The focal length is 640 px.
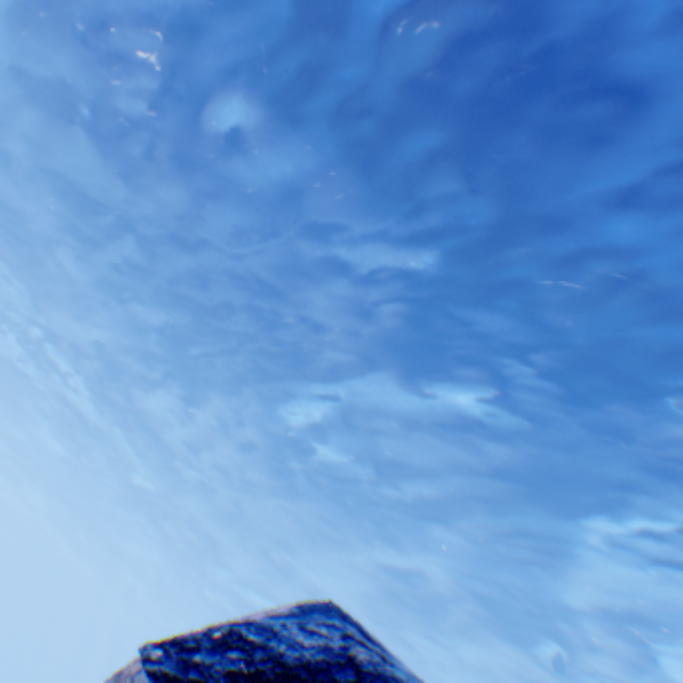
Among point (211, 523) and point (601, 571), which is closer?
point (601, 571)

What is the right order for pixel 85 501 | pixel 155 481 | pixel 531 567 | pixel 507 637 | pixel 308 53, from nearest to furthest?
1. pixel 308 53
2. pixel 531 567
3. pixel 507 637
4. pixel 155 481
5. pixel 85 501

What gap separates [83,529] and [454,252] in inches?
1936

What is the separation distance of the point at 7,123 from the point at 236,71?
782 cm

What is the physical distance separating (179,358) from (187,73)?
35.9 ft

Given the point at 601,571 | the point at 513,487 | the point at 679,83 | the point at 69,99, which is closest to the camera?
the point at 679,83

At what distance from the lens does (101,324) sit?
20925 mm

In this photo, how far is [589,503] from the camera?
1591 cm

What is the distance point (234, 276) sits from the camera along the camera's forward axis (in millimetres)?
15223

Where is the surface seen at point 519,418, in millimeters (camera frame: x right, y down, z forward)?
(3505, 1433, 14637)

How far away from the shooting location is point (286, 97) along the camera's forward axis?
10.4 m

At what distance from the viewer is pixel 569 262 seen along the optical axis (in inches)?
426

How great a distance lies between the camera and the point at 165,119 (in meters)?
12.0

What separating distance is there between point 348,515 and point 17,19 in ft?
59.2

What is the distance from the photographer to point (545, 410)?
46.1 feet

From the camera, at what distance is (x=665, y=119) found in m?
8.43

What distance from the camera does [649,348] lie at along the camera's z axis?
11593 mm

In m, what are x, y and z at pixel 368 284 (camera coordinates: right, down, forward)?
(0.46, -1.24, 13.32)

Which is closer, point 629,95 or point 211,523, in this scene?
point 629,95

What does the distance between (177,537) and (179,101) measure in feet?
102

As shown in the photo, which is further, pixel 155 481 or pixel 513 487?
pixel 155 481

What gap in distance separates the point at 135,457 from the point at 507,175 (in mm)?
24947

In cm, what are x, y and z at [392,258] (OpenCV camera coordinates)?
(89, -165, 1243)
